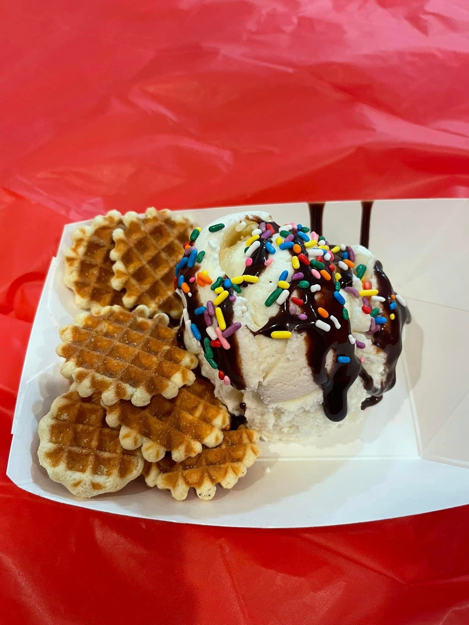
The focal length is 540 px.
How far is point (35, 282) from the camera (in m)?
0.241
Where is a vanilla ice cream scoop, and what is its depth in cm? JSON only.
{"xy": [288, 322], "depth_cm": 17.4}
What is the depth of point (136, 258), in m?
0.222
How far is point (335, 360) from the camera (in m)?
0.182
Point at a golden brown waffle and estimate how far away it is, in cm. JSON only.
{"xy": [124, 356], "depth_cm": 19.0}
